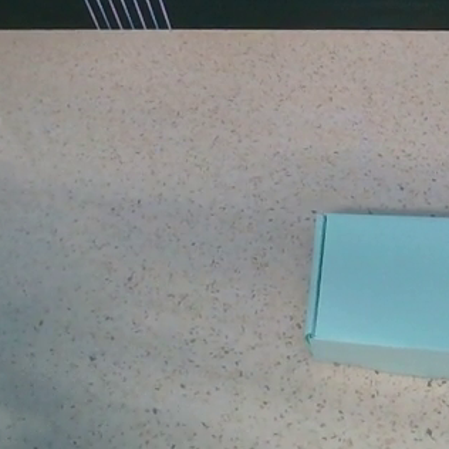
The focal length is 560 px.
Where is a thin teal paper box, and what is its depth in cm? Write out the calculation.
Position in the image: (418, 296)
Endpoints: (428, 375), (435, 218)
Apparent span = sqrt((435 - 428)**2 + (375 - 218)**2) = 157 px
True span ~ 10.9 cm
Distance = focal length * true span / apparent span = 560 * 10.9 / 157 = 38.9 cm
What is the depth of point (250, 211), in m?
0.51
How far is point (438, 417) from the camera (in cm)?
36.1
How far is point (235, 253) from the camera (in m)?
0.48
